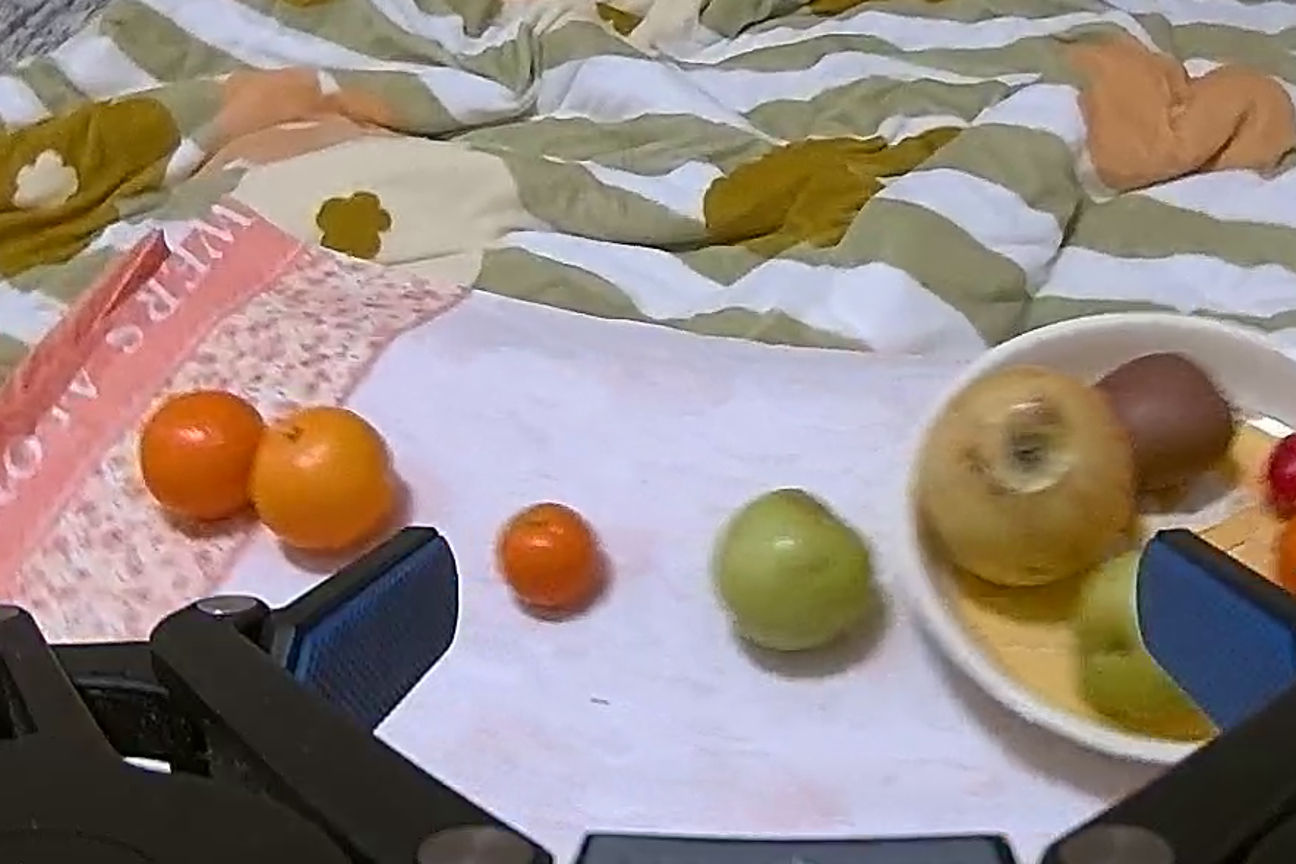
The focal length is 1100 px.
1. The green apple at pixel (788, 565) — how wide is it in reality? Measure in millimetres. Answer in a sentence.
The physical width of the green apple at pixel (788, 565) comes out to 49 mm.
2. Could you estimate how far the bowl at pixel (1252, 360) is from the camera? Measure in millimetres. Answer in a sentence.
The camera sees the bowl at pixel (1252, 360) at a depth of 414 mm.
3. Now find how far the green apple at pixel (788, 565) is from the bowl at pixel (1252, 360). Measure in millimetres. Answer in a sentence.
The estimated distance from the green apple at pixel (788, 565) to the bowl at pixel (1252, 360) is 211 mm.
